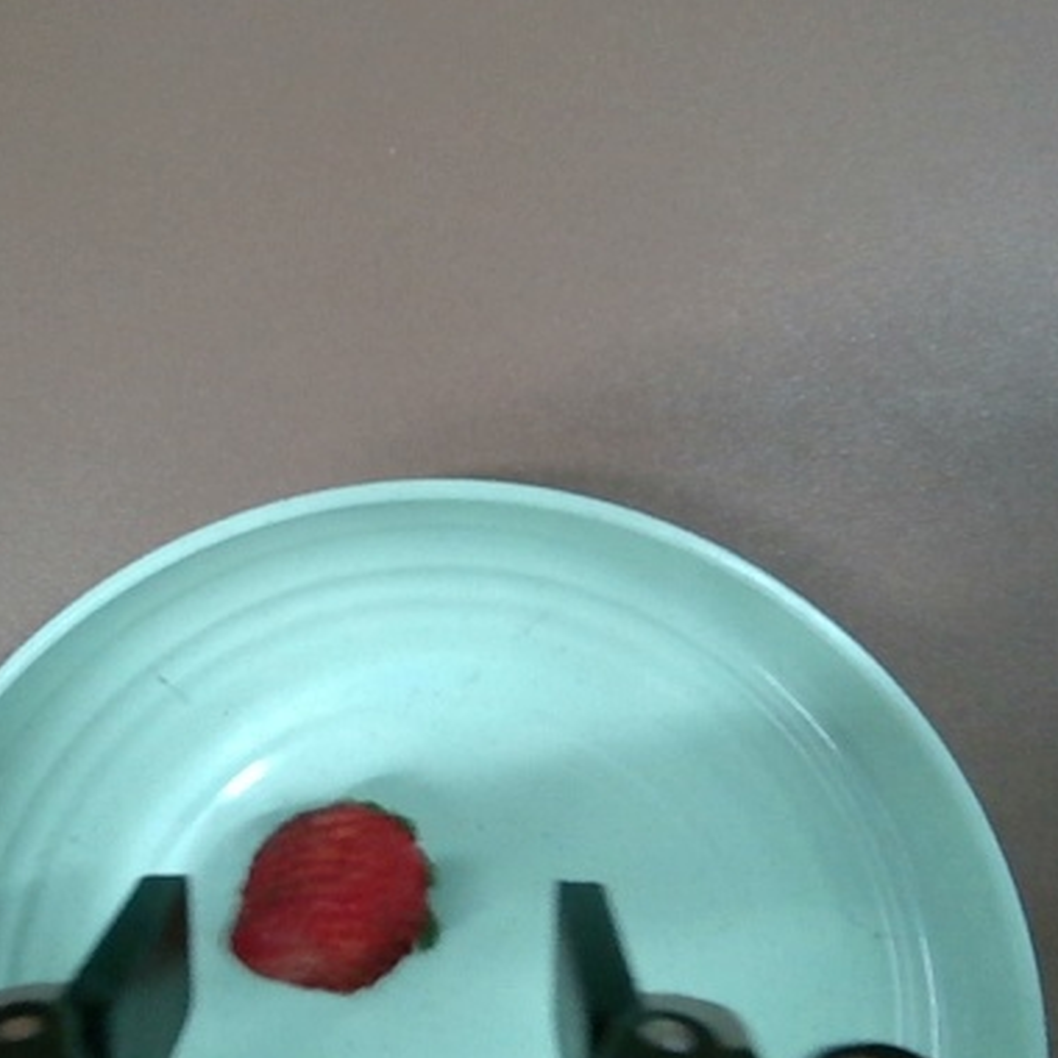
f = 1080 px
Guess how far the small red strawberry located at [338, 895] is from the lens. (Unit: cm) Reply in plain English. The range from the camera to the small red strawberry located at [338, 895] is 16.8 cm.
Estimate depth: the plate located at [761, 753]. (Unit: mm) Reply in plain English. From the viewpoint of this photo, the plate located at [761, 753] is 191 mm away.
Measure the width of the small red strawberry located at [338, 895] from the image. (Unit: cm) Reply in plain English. Width-wise, the small red strawberry located at [338, 895] comes in at 3.1 cm.
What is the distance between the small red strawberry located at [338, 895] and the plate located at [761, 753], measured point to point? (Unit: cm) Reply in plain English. The actual distance between the small red strawberry located at [338, 895] and the plate located at [761, 753] is close to 7.9 cm.
